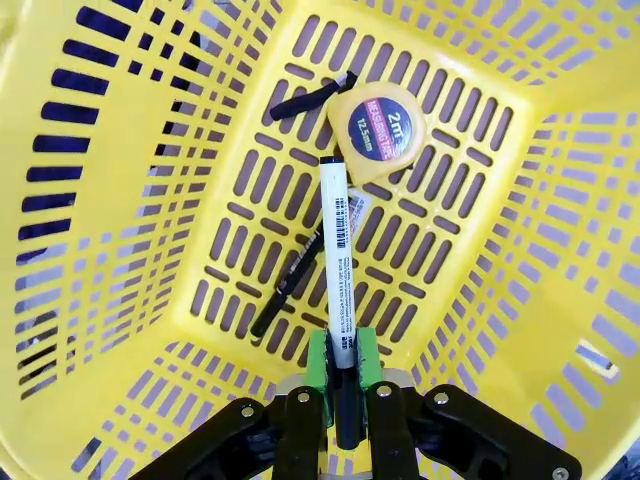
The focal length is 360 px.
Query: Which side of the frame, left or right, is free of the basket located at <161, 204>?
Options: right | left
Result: right
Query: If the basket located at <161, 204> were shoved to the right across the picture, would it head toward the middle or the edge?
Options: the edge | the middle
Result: the middle
